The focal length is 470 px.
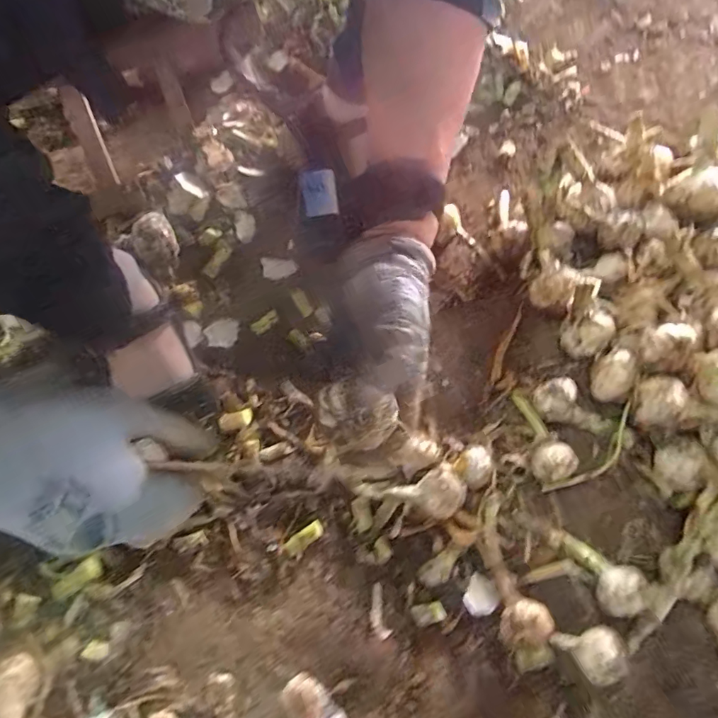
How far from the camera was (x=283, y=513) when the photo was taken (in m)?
0.413

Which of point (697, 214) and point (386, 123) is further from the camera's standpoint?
point (697, 214)

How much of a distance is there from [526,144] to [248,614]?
59.5 cm

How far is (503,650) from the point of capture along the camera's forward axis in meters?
0.369

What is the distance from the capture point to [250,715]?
1.180 ft

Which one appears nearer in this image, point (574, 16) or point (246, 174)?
point (246, 174)

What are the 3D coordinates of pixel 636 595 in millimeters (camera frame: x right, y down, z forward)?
(210, 178, 356)

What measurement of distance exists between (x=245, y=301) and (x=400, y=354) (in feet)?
0.999

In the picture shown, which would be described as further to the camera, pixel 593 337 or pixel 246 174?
pixel 246 174

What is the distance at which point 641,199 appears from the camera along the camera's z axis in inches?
19.54

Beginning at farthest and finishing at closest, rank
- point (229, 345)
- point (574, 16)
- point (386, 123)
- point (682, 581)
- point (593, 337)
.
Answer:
point (574, 16), point (229, 345), point (593, 337), point (682, 581), point (386, 123)

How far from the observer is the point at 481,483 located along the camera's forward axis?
415mm

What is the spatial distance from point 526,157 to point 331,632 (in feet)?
1.822

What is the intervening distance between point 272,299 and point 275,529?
0.765 feet

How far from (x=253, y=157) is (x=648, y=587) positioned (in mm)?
571

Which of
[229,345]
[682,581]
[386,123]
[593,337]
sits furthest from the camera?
[229,345]

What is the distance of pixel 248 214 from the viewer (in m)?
0.538

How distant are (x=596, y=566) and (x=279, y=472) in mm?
272

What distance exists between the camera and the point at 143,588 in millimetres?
399

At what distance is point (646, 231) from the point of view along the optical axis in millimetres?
476

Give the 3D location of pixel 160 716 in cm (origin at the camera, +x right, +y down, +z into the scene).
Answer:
(-15.0, 27.0, 35.5)

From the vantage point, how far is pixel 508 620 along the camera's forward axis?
1.159ft

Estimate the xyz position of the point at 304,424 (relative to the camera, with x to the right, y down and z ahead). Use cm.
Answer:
(-5.2, 6.2, 44.6)
